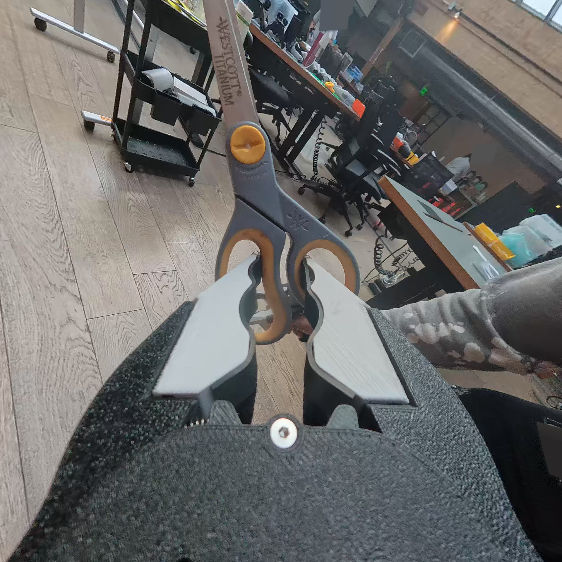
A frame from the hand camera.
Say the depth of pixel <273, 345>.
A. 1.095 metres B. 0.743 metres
A. 1.095 metres
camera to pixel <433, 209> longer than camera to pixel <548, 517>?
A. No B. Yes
B. Yes
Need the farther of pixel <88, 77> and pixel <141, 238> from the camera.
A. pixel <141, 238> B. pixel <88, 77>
B. pixel <88, 77>
